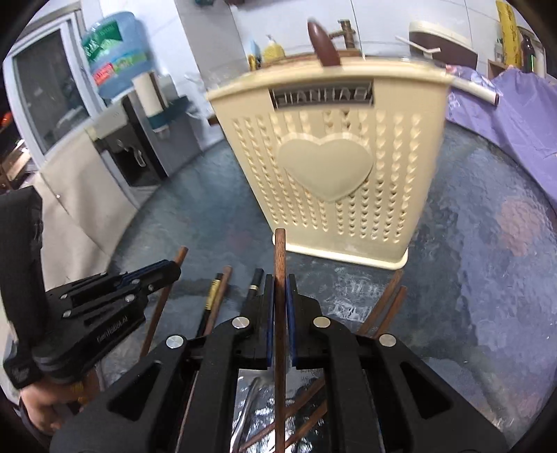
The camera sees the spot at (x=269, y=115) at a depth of 11.1 centimeters.
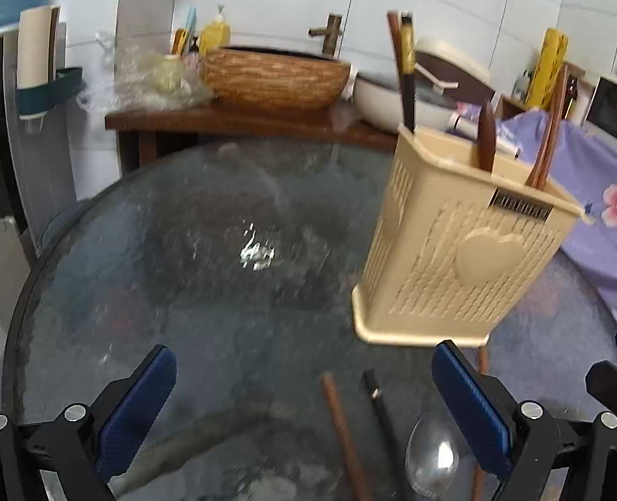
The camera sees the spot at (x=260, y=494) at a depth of 14.6 centimeters.
